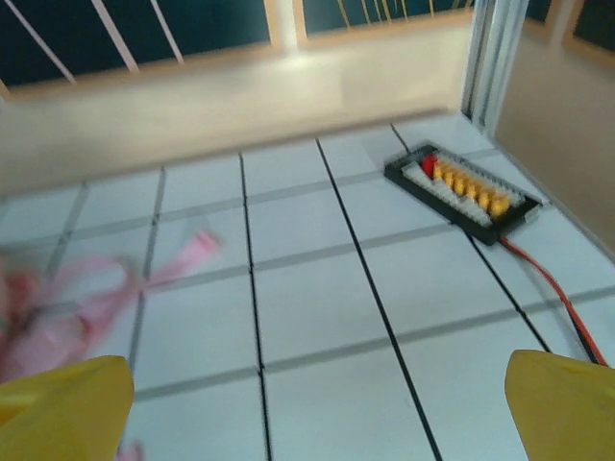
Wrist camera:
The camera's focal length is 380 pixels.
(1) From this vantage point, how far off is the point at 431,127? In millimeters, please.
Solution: Around 488 millimeters.
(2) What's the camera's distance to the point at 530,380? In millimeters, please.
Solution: About 82 millimeters.
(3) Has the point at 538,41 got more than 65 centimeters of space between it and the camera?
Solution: no
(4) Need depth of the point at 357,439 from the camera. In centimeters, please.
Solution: Roughly 23.6 centimeters from the viewpoint.
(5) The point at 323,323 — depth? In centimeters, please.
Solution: Depth: 29.9 centimeters.
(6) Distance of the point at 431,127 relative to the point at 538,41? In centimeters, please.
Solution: About 14.2 centimeters, straight-line.
